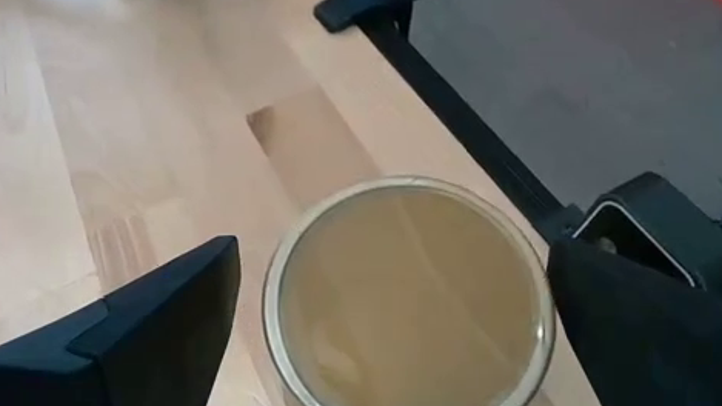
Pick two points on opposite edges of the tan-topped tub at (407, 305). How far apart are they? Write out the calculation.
True size ~ 5.6 cm
Edge pixels: (262, 312), (554, 312)
Size in the image = 554 - 262 = 292 px
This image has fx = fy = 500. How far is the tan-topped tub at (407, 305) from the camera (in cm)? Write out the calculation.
Distance from the camera = focal length * true size / size in the image = 500 * 5.6 / 292 = 9.6 cm
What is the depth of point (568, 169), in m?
1.211
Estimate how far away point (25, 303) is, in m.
0.216
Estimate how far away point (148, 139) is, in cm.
26.8
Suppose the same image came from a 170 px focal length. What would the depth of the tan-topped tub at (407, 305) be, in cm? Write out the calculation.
Distance from the camera = focal length * true size / size in the image = 170 * 5.6 / 292 = 3.3 cm
